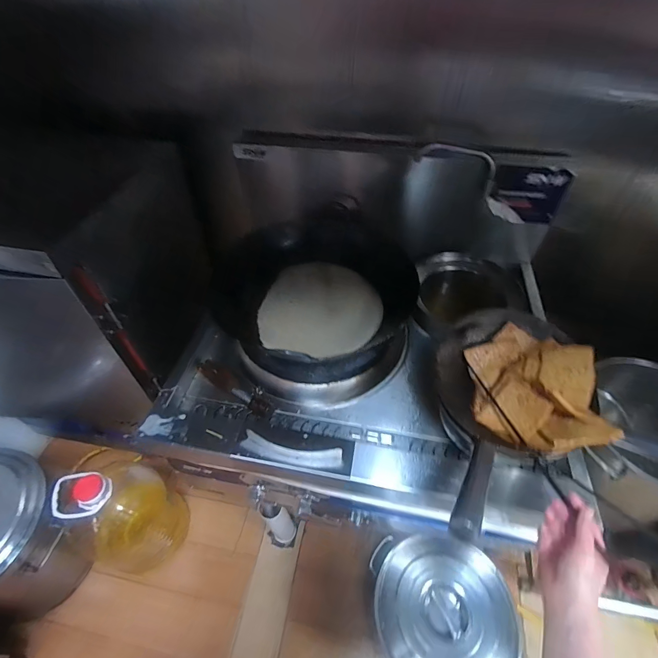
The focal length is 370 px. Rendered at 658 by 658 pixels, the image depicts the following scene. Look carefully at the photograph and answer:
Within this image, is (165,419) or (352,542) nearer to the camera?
(165,419)

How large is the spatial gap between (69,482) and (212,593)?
653 millimetres

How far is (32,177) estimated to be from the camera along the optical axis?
1.101m

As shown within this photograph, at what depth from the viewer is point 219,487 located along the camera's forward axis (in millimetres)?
1423

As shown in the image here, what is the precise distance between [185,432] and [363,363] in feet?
1.367

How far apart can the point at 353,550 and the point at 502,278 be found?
1.080 metres

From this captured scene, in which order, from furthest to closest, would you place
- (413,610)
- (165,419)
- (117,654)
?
1. (117,654)
2. (413,610)
3. (165,419)

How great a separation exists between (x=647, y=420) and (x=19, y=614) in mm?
2204

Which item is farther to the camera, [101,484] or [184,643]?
[184,643]

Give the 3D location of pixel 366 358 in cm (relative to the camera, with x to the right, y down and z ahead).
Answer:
(8.6, 6.9, 84.1)

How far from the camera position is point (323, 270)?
97.8cm

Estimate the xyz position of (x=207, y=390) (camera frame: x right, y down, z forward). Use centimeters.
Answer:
(-30.4, 15.2, 91.2)

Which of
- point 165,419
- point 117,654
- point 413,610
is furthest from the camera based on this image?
point 117,654

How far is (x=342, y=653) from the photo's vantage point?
3.841ft

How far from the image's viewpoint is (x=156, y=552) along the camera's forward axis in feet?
4.363

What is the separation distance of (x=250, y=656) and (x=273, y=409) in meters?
0.921

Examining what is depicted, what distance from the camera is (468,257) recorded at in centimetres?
107.2

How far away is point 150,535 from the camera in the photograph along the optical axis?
133.1 cm

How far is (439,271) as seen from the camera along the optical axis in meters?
1.086

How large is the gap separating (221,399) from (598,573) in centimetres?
75.9

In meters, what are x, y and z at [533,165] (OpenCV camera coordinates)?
(0.517, -0.414, 0.924)

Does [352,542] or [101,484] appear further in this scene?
[352,542]

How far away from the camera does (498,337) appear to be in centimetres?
78.2
